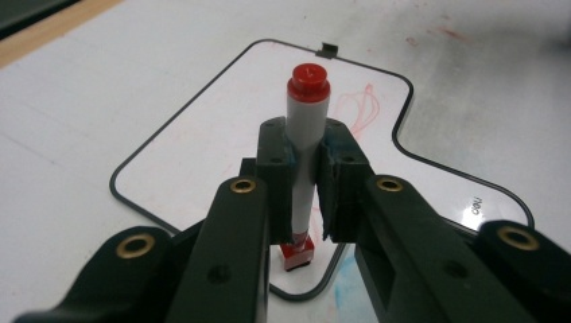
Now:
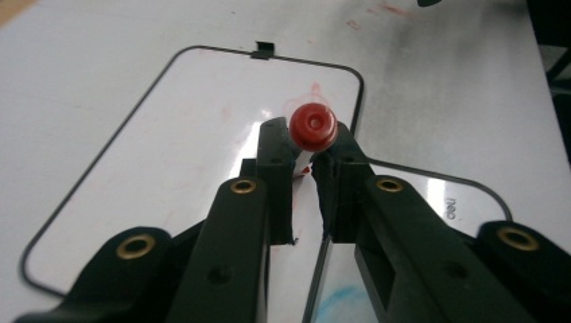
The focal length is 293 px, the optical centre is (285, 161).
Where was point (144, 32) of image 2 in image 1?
[227, 23]
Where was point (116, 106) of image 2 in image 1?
[197, 77]
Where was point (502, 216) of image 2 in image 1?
[524, 219]
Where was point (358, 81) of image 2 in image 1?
[409, 88]
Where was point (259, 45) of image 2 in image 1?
[324, 46]
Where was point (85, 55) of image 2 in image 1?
[177, 35]
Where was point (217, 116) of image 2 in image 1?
[280, 97]
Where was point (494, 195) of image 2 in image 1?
[519, 201]
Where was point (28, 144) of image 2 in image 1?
[126, 95]
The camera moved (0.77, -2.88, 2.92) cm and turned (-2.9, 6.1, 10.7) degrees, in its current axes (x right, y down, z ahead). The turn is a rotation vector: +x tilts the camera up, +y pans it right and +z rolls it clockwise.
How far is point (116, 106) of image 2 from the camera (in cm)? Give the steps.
Same point in image 1: (197, 77)
Lens distortion: small
Without the rotation = (197, 77) rotated by (2.9, -6.1, -10.7) degrees = (144, 79)
Disparity in x = 144 - 116 = 28 px
Pixels from centre = 144 - 285 = -141 px
Depth = (focal length * move right - pixels from centre * move ahead) / disparity = (293 * 0.77 - (-141) * 2.92) / 28 = (225.61 - (-411.72)) / 28 = 637.33 / 28 = 22.8 cm
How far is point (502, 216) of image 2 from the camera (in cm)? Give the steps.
Same point in image 1: (524, 219)
Lens distortion: small
Without the rotation = (524, 219) rotated by (2.9, -6.1, -10.7) degrees = (480, 161)
Disparity in y = 161 - 216 = -55 px
Pixels from centre = 161 - 161 = 0 px
Depth = (focal length * move down - pixels from centre * move ahead) / disparity = (293 * (-2.88) - 0 * 2.92) / (-55) = (-843.84 - 0) / (-55) = -843.84 / (-55) = 15.3 cm
